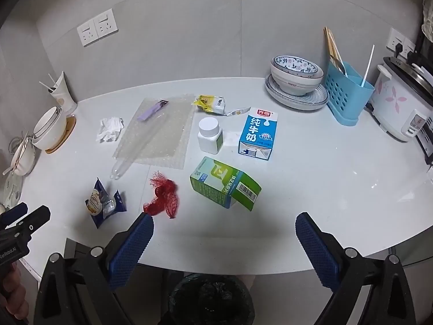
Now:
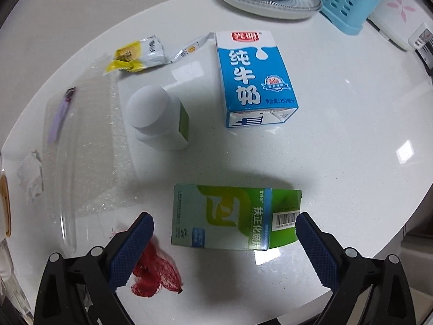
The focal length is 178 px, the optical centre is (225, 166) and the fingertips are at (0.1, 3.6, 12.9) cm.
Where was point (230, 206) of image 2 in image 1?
[222, 171]
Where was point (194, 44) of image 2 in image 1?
[240, 110]
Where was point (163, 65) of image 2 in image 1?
[221, 115]
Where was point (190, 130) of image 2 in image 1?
[221, 148]
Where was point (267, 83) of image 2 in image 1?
[262, 135]
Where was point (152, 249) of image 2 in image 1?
[173, 188]
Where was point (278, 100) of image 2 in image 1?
[263, 143]
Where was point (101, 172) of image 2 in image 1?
[166, 147]
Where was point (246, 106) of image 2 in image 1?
[247, 141]
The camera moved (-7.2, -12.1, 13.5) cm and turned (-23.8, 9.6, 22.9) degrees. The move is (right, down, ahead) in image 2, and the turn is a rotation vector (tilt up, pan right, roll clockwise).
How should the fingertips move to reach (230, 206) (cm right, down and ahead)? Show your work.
Same point in image 1: (222, 171)
Lens distortion: small
With the camera's turn undone = (222, 171) rotated by (23.8, -9.6, -22.9) degrees = (177, 102)
Parallax in y = 102 - 206 = -104 px
Pixels from centre = 102 - 166 = -64 px
Depth = (focal length * move down - pixels from centre * move ahead) / parallax = (178 * (-12.1) - (-64) * 13.5) / (-104) = (-2153.8 - (-864)) / (-104) = -1289.8 / (-104) = 12.4 cm
Right of the camera = (x - centre x) * depth / focal length = (230 - 225) * 12.4 / 178 = 0.3 cm
Down from the camera = (y - centre y) * depth / focal length = (206 - 166) * 12.4 / 178 = 2.8 cm
Offset = (right, down, depth) - fingertips = (0.3, 2.8, 12.4) - (0.1, 3.6, 12.9) = (0.2, -0.8, -0.5) cm
Between the fingers? yes
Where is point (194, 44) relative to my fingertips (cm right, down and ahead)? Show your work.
Same point in image 1: (240, 110)
Lens distortion: too large to triangulate
Estimated depth ≈ 18.7 cm
Right of the camera ≈ -4.0 cm
Down from the camera ≈ -15.6 cm
Offset = (right, down, depth) - fingertips = (-4.0, -15.6, 18.7) - (0.1, 3.6, 12.9) = (-4.1, -19.2, 5.8) cm
Between the fingers? no
